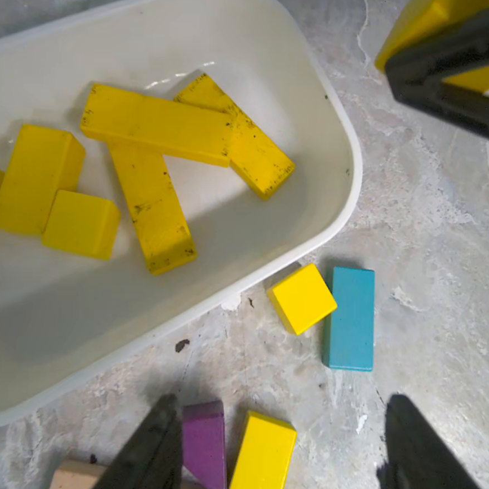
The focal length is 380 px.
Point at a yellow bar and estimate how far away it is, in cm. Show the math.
Position in the image: (180, 130)
Opposite edges: (85, 108), (229, 143)
Size in pixels = √((229 - 85)² + (143 - 108)²) = 148 px
Physical size ≈ 8.8 cm
Depth = focal length × physical size / size in pixels = 380 × 8.8 / 148 = 22.6 cm
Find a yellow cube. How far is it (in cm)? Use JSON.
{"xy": [84, 218], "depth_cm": 21.1}
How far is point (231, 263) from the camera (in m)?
0.25
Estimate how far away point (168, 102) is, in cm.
23.6
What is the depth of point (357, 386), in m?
0.25
